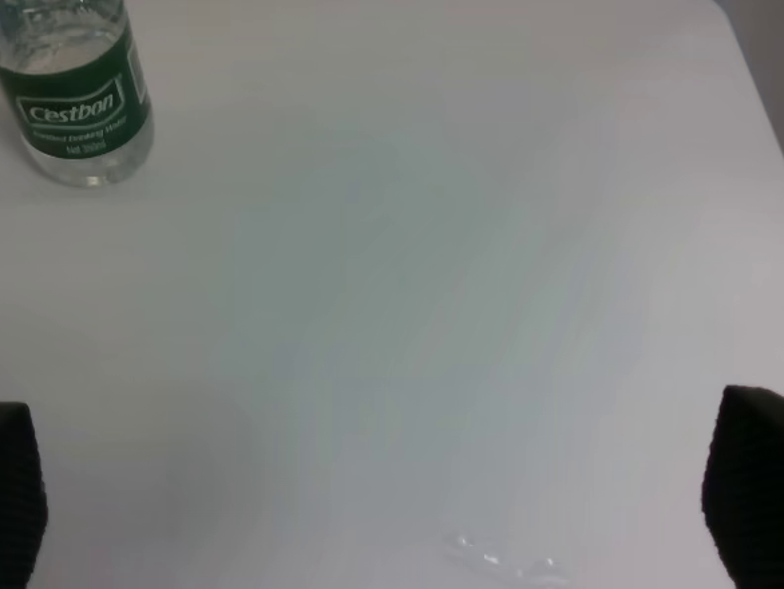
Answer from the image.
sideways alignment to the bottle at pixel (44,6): Left by 12 cm
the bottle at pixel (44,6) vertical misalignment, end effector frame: Up by 5 cm
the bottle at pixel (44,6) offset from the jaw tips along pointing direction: 23 cm
